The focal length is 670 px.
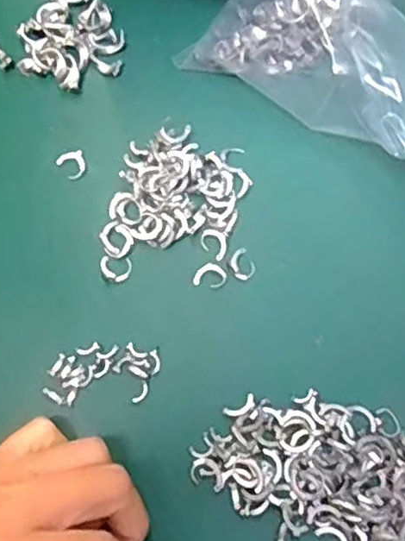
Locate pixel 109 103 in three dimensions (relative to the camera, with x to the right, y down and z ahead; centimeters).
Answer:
(-4.7, -8.4, 32.9)

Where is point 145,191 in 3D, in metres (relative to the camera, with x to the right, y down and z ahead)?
(-0.027, -0.037, 0.310)

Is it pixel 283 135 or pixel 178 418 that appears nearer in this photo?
pixel 178 418

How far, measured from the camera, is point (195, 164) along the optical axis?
12.20 inches

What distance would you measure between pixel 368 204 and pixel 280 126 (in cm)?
5.6

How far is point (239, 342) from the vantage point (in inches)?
11.61

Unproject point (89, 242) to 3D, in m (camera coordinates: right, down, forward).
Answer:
(-0.053, -0.013, 0.309)

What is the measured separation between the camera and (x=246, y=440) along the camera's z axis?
0.283 metres

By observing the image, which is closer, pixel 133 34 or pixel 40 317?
pixel 40 317

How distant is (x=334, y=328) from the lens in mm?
296

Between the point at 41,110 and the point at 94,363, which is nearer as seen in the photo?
the point at 94,363

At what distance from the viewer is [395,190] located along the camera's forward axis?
31.1cm

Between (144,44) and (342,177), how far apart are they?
0.400 feet

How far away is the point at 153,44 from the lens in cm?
33.3

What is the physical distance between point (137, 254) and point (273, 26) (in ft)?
0.415

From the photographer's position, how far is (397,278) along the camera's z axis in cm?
30.3

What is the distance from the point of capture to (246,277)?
0.302 metres

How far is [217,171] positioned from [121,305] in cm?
7.7

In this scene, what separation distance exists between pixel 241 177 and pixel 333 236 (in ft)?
0.168

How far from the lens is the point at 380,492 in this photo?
272mm

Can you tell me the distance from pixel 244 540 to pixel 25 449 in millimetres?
95
